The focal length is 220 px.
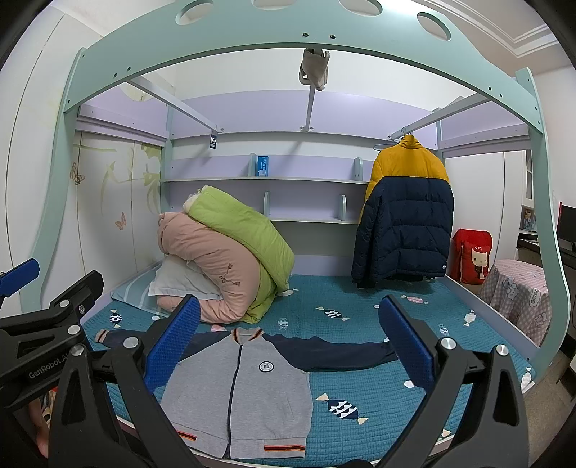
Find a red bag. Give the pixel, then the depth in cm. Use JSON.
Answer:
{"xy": [472, 256], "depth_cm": 112.8}

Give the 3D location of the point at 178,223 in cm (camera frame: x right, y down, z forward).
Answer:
(-48.3, -5.5, 89.1)

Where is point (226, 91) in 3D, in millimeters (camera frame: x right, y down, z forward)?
(-411, -980, 1223)

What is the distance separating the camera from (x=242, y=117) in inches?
49.26

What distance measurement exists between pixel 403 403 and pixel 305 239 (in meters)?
1.089

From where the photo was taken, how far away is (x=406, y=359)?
3.05 inches

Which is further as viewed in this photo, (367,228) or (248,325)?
(367,228)

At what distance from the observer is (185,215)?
91.5cm

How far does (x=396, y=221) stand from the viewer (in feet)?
3.301

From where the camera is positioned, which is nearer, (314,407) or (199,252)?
(314,407)

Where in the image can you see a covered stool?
(515, 299)

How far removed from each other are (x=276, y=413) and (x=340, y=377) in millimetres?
240

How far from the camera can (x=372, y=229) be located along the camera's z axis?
1016 mm

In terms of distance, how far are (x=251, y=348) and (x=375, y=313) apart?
1.966 ft

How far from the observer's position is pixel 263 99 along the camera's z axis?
3.975 ft

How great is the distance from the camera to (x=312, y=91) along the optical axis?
65.3 centimetres

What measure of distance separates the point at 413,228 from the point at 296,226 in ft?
2.313

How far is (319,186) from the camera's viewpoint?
1282mm

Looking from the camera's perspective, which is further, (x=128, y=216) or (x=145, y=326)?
(x=128, y=216)
